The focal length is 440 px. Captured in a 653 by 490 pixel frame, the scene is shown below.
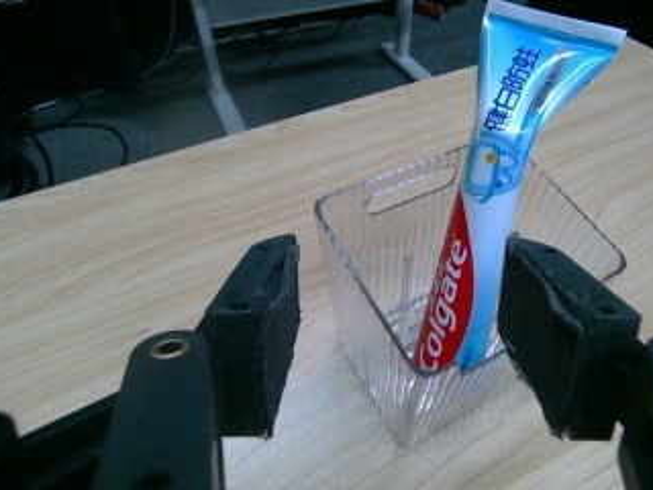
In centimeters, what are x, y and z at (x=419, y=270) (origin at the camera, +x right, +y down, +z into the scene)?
(5.8, 1.6, 27.0)

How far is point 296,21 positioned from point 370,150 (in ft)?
5.732

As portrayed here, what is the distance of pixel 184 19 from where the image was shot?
166.8 cm

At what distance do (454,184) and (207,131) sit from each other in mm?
1367

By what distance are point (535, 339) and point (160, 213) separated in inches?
12.93

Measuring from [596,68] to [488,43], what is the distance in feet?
0.151

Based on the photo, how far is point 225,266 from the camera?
0.323 meters

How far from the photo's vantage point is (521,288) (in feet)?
0.293

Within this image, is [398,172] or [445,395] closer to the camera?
[445,395]

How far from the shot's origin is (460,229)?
19.9 centimetres

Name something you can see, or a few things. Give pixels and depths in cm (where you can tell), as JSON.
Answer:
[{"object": "box", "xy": [405, 337]}, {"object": "tube", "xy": [496, 192], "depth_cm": 18.5}]

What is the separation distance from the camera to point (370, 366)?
21.6 cm

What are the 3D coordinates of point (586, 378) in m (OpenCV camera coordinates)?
(0.042, 0.022, 0.068)

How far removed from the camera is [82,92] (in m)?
1.617

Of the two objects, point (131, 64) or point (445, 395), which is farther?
point (131, 64)

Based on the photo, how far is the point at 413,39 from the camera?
1892 millimetres

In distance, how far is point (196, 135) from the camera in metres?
1.462

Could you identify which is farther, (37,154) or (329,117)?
(37,154)
